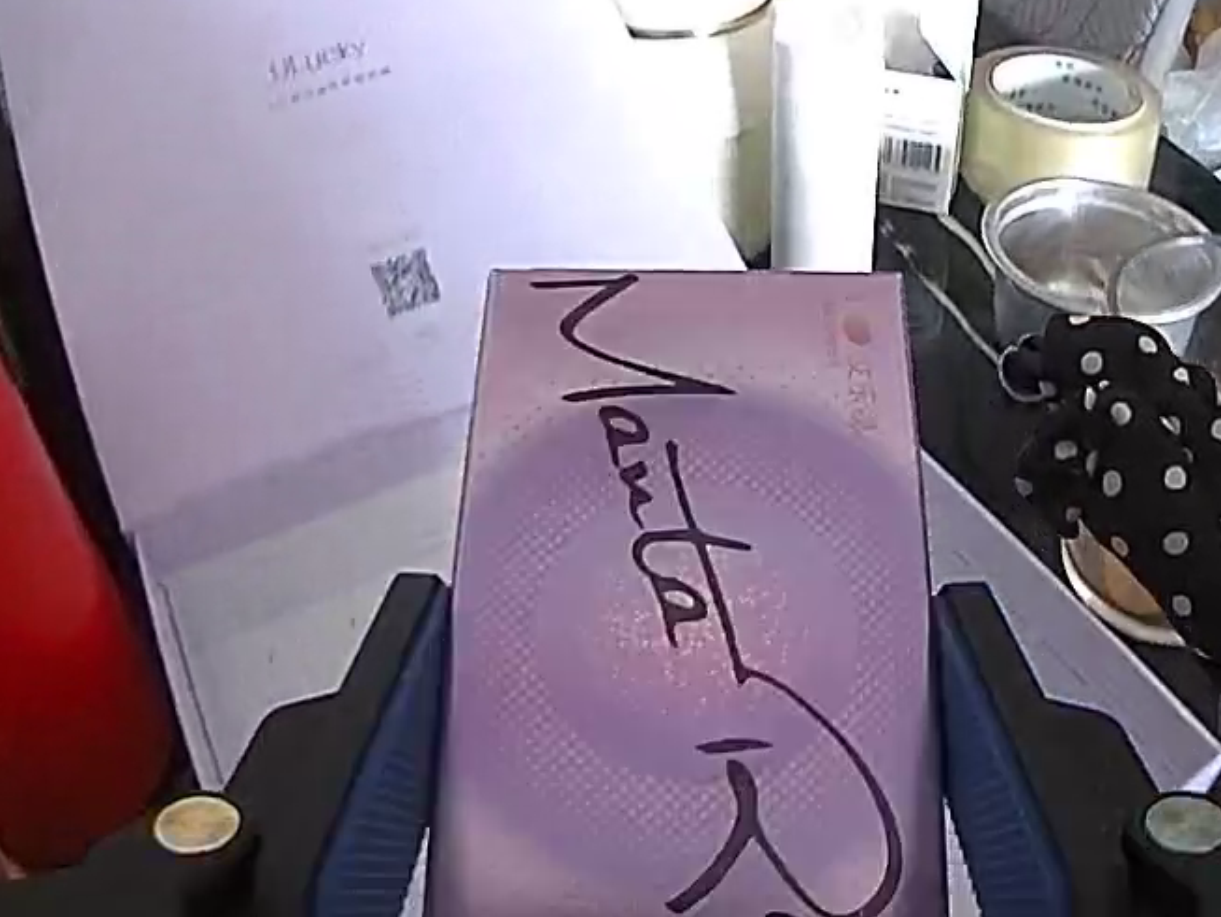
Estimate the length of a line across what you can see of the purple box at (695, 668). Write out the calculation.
True size ≈ 4.8 cm
Edge pixels: (450, 668), (928, 668)
Size in the image = 928 - 450 = 478 px
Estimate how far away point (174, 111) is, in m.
0.359
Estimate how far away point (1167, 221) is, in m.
0.444
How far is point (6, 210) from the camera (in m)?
0.332
